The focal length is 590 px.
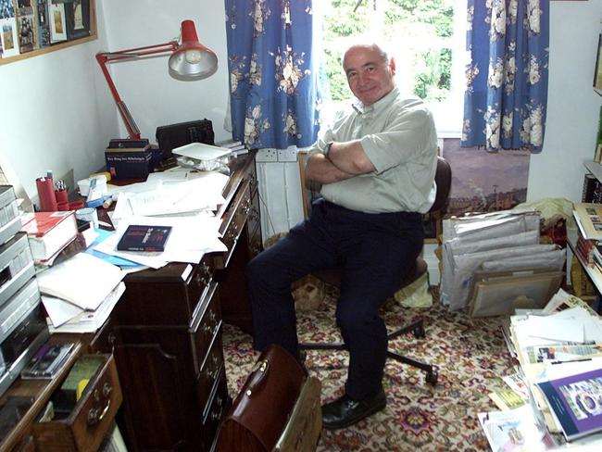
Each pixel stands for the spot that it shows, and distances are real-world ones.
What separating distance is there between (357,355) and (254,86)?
135cm

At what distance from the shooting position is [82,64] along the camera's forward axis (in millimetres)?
2561

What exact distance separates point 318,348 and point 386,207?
2.32 feet

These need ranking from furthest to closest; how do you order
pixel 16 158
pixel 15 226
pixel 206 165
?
pixel 206 165 → pixel 16 158 → pixel 15 226

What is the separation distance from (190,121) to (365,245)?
44.9 inches

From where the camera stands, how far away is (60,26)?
91.1 inches

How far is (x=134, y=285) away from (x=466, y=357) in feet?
5.03

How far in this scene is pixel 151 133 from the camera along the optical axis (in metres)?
3.02

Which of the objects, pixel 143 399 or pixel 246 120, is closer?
pixel 143 399

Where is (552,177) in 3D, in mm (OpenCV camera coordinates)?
(1234, -239, 2914)

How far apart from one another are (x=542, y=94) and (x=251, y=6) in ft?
4.44

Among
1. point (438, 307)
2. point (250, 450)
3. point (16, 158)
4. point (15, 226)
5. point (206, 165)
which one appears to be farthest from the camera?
point (438, 307)

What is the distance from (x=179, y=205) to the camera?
2.03 meters

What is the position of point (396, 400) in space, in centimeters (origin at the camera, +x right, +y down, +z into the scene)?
(37, 67, 229)

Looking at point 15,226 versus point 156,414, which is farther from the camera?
point 156,414

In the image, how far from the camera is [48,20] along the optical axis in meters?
2.22

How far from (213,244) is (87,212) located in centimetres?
46

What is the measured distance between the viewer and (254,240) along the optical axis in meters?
2.71

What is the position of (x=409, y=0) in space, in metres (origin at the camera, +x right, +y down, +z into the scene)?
(0.52, -1.07, 2.82)

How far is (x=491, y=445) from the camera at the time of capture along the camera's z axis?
199 cm

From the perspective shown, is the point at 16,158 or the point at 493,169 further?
the point at 493,169

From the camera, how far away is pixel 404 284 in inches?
85.4

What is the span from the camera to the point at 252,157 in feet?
9.04
